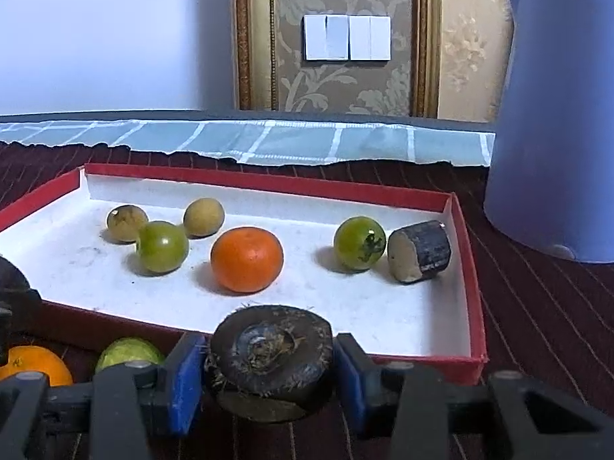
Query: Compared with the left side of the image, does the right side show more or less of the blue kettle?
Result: More.
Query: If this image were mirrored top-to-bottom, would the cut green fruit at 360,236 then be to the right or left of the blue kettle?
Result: Left.
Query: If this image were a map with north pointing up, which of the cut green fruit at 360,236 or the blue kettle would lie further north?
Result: The blue kettle.
